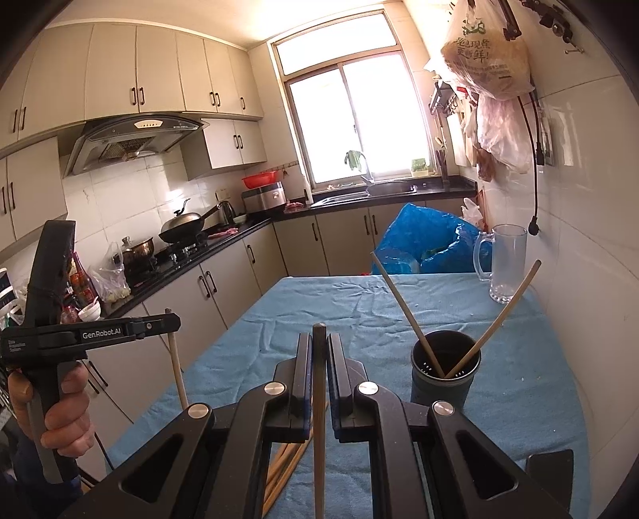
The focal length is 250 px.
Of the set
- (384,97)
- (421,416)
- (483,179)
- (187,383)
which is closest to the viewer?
(421,416)

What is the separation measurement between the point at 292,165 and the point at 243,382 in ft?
6.824

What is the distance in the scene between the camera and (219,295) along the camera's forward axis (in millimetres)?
1310

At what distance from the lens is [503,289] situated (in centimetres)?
40.2

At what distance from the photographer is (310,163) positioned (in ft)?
7.013

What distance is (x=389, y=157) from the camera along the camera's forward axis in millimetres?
1843

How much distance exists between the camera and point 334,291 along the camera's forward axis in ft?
2.064

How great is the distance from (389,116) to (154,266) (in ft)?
6.718

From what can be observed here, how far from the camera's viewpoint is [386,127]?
1723mm

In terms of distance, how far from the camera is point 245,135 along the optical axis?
6.071 ft

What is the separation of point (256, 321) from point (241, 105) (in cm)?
196.1

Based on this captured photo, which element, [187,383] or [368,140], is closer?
[187,383]

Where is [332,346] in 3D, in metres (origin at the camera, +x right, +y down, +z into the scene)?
(0.008, 0.032, 0.109)

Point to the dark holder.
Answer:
(445, 373)

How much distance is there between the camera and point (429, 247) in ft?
2.688

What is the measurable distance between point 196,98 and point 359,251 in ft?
5.280

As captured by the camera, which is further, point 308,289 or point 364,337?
point 308,289

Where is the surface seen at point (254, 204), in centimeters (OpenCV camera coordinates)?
(-45.2, -53.9, 174.5)
